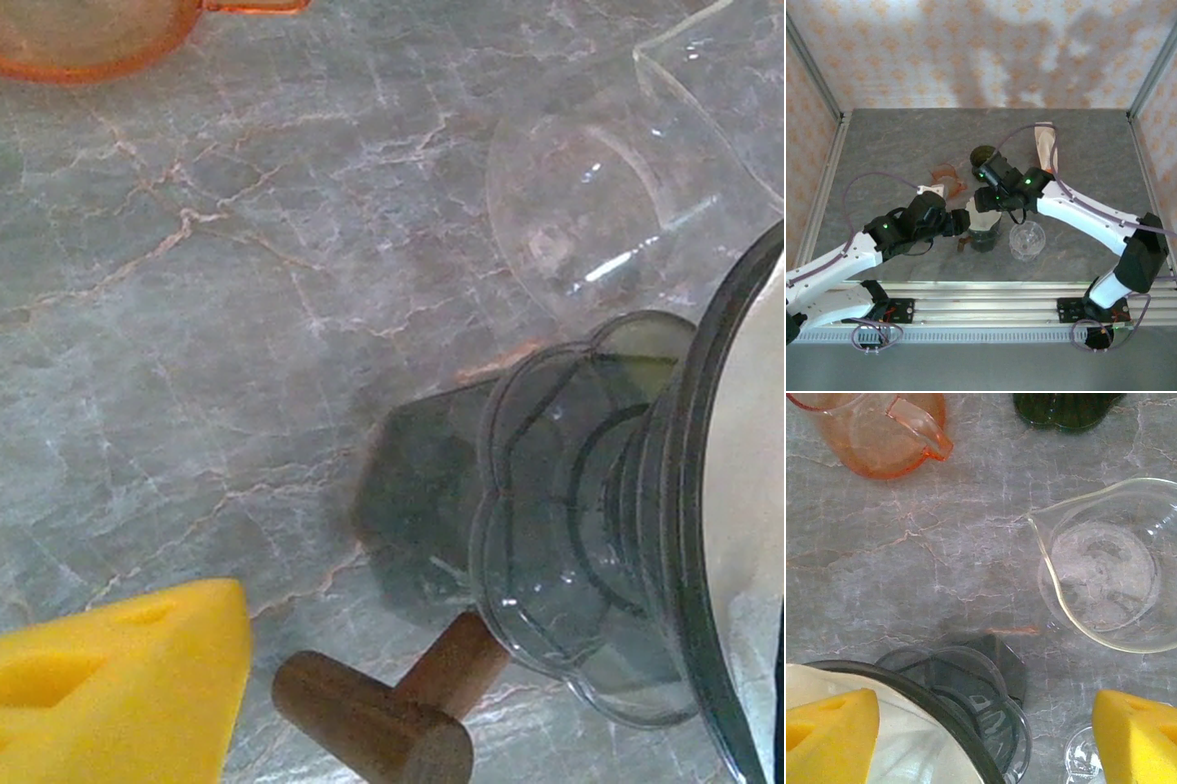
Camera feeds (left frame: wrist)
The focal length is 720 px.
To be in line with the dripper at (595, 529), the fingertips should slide 2.3 cm to the right.
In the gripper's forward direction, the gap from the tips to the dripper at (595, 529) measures 5.8 cm.
